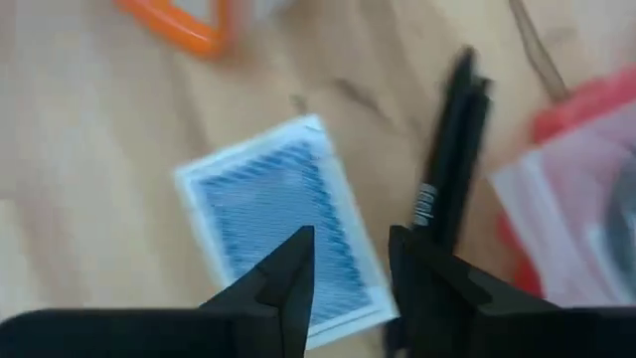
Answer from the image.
Q: How far back from the lens is the card (millimetres)?
A: roughly 136 mm
Q: how do i move the hand so it points straight at the card, left/right and up/down
[millimetres]
A: left 33 mm / up 5 mm
